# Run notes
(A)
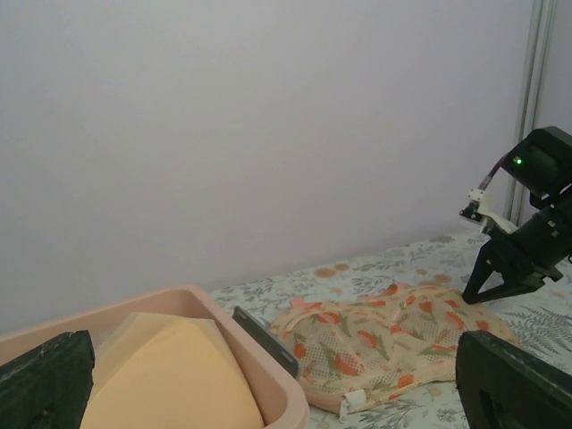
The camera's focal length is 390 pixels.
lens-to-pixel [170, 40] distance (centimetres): 54.4
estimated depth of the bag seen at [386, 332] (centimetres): 47.5
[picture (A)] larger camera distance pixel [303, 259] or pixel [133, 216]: pixel [303, 259]
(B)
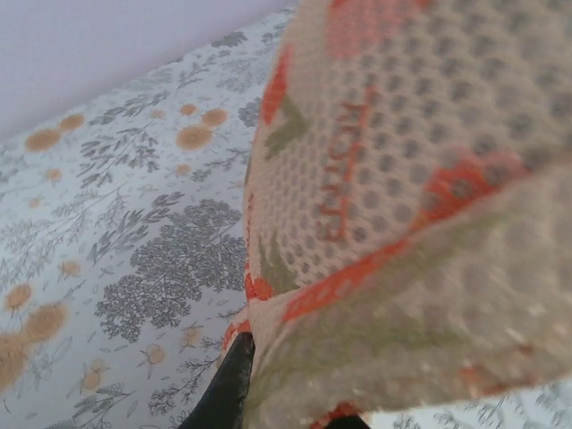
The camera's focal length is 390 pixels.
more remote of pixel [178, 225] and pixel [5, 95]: pixel [5, 95]
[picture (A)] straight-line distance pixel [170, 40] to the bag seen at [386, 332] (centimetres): 49.1
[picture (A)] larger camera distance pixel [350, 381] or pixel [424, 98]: pixel [424, 98]
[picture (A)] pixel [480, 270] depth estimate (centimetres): 51.0
